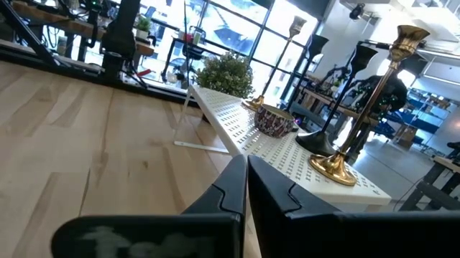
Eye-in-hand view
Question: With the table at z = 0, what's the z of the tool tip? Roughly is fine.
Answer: 19 centimetres

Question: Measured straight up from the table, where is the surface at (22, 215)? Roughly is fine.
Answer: 0 centimetres

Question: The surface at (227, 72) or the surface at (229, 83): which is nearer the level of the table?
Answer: The surface at (229, 83)

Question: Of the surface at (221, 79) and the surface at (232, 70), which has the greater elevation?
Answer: The surface at (232, 70)

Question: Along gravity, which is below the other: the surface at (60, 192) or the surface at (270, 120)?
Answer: The surface at (60, 192)

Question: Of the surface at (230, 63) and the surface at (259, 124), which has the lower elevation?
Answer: The surface at (259, 124)

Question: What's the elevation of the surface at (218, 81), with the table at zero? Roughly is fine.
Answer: 13 centimetres

